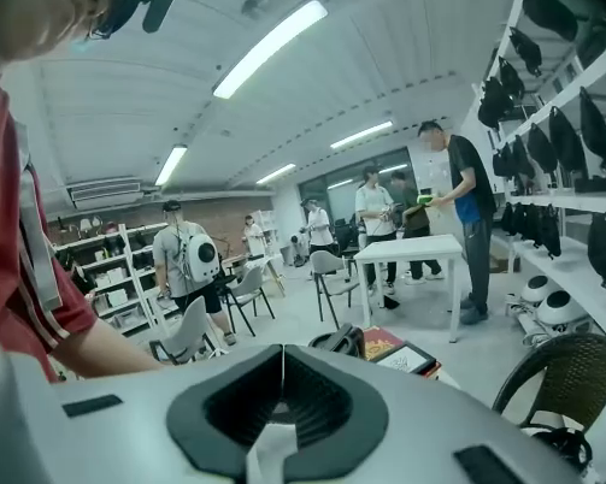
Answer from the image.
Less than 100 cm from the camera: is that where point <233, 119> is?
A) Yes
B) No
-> B) No
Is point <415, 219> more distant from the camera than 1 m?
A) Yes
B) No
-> A) Yes
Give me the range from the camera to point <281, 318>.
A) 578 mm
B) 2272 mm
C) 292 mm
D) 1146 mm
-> B) 2272 mm
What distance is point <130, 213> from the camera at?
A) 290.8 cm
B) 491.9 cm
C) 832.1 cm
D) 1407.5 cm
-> A) 290.8 cm
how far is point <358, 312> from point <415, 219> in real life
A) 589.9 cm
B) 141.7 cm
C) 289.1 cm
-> B) 141.7 cm
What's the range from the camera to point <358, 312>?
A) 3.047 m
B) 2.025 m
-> B) 2.025 m
